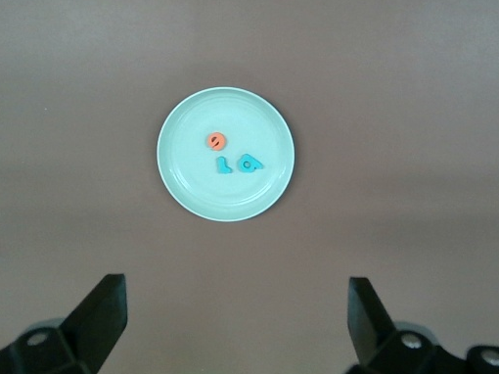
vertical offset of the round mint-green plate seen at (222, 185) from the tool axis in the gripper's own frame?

4.5cm down.

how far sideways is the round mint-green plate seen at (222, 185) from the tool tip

5.0cm to the left.

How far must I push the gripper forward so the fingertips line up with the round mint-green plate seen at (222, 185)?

About 40.6cm.

